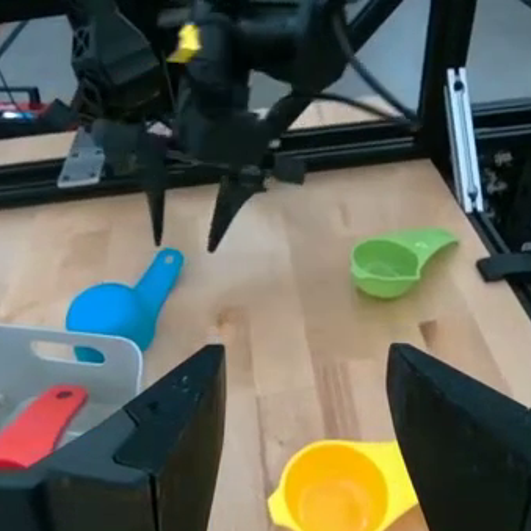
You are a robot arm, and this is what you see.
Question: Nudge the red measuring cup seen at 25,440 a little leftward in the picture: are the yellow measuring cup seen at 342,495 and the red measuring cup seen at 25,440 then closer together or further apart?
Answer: further apart

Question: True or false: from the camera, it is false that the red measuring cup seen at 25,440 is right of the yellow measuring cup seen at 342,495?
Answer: true

